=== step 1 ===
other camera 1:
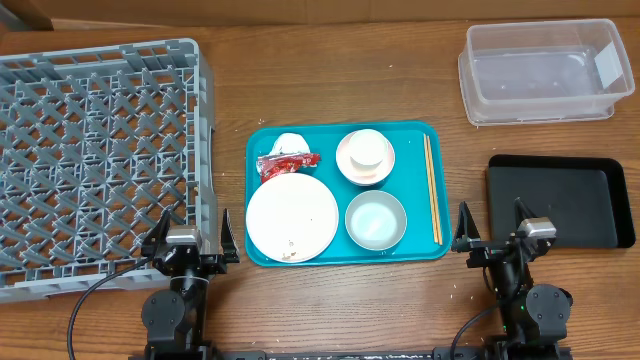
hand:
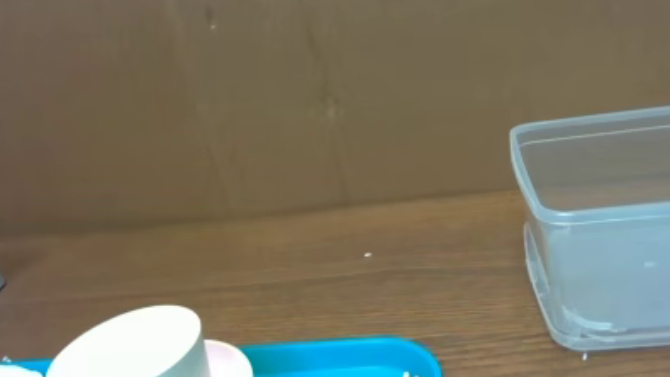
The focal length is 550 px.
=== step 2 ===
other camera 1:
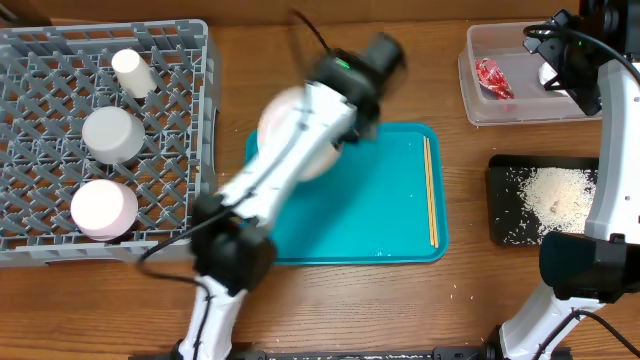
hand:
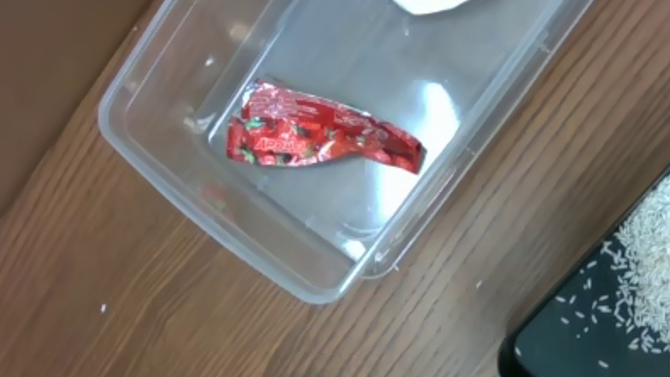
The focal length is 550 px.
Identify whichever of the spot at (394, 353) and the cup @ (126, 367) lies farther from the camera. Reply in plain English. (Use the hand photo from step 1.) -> My answer is the spot at (394, 353).
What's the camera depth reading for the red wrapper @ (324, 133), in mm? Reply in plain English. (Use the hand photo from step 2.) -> Depth: 378 mm.
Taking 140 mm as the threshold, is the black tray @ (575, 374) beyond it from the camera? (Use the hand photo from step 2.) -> yep
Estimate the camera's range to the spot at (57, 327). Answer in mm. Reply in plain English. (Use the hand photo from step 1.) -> Somewhere near 540 mm.
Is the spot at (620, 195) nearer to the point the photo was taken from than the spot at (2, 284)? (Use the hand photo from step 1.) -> yep
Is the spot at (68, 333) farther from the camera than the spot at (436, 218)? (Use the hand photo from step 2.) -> yep
